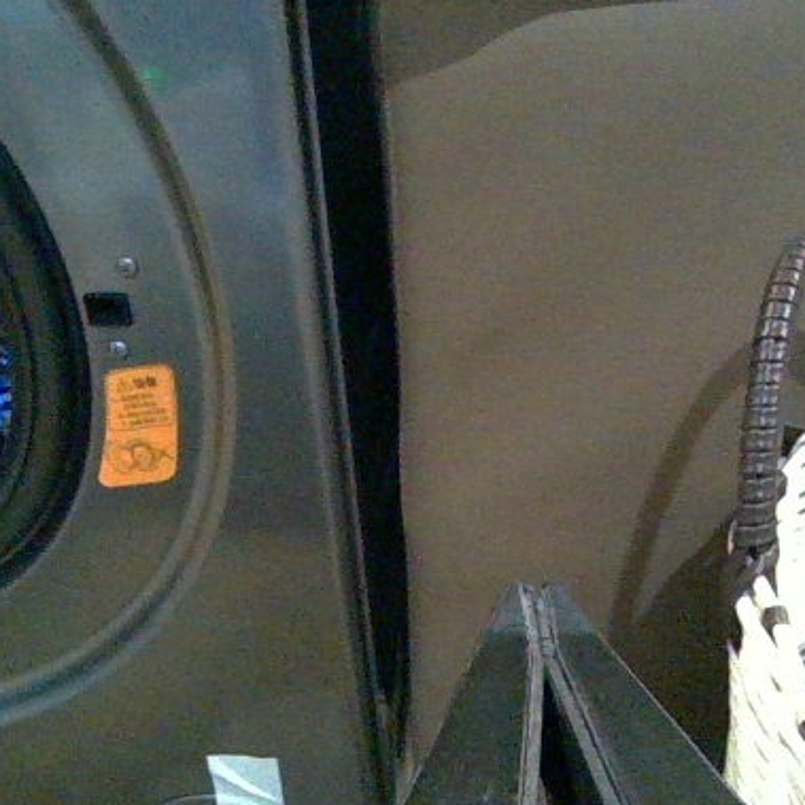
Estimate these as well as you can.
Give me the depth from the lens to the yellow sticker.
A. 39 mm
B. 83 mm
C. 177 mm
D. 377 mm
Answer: D. 377 mm
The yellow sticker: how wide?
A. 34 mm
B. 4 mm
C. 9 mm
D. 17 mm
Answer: A. 34 mm
